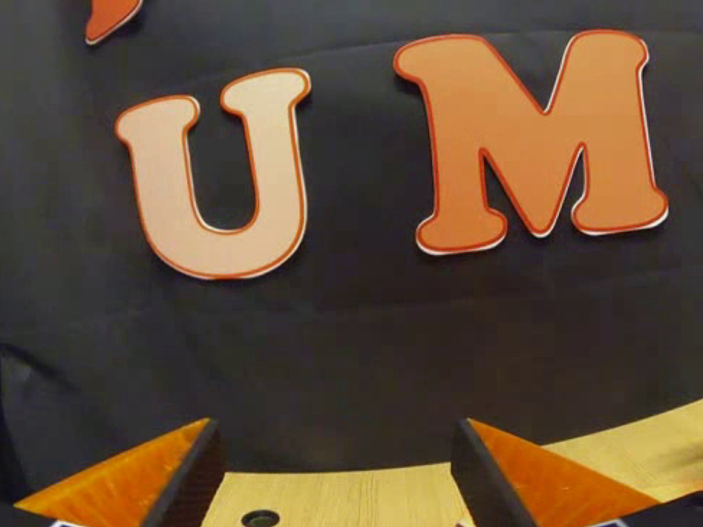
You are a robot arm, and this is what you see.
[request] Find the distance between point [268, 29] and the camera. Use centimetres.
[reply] 58.9 cm
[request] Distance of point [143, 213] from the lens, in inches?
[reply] 26.0 in
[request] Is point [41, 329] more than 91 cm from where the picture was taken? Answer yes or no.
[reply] No
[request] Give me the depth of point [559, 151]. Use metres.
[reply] 0.570 m
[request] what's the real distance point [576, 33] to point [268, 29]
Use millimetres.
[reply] 461 mm
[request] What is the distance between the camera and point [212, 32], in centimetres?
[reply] 60.3 cm
